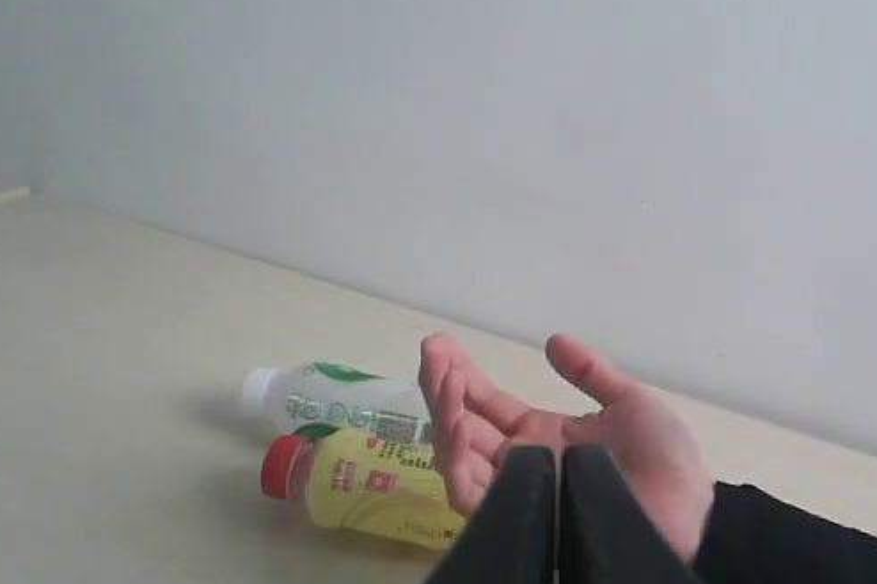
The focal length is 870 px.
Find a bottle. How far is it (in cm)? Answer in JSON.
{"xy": [361, 481], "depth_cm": 53.6}
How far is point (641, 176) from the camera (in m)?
0.74
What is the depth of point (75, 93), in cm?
96.8
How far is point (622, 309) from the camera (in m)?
0.80
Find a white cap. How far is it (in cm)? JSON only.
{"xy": [258, 380], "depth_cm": 63.8}
